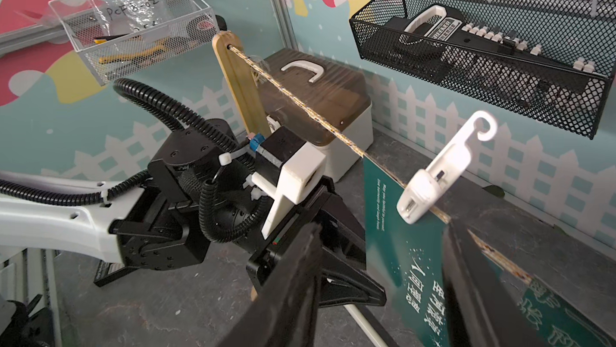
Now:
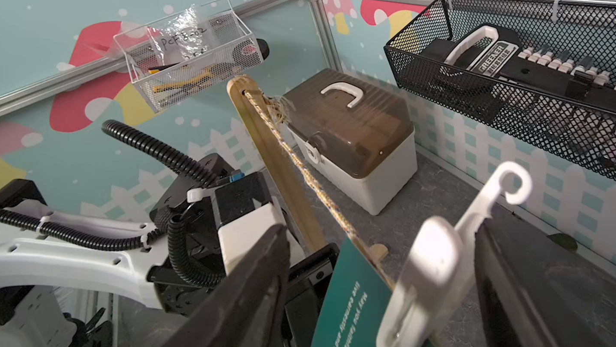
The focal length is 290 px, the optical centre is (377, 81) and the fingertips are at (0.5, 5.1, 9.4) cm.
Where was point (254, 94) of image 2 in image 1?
[237, 51]
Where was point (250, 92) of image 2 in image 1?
[236, 48]
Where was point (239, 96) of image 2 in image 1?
[225, 53]
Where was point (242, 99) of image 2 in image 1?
[229, 56]
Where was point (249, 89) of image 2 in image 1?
[235, 45]
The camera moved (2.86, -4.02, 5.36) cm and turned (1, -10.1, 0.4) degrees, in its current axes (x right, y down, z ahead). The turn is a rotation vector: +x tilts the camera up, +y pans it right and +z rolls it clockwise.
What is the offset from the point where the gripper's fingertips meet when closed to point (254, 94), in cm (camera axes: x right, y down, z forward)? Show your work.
Same point in image 1: (237, 51)
Lens distortion: small
With the camera's turn undone = (237, 51) rotated by (-1, 10.1, -0.4) degrees = (296, 59)
Disparity in x = 296 - 254 = 42 px
Pixels from centre = 296 - 377 = -81 px
Depth = (focal length × move right - pixels from centre × move ahead) / disparity = (290 × 2.86 - (-81) × 5.36) / 42 = (829.4 - (-434.16)) / 42 = 1263.56 / 42 = 30.1 cm
Right of the camera = (x - centre x) × depth / focal length = (254 - 377) × 30.1 / 290 = -12.8 cm
Down from the camera = (y - centre y) × depth / focal length = (94 - 81) × 30.1 / 290 = 1.3 cm
Offset = (right, down, depth) - fingertips = (-12.8, 1.3, 30.1) - (0.5, 5.1, 9.4) = (-13.3, -3.8, 20.7) cm
Between the fingers? no
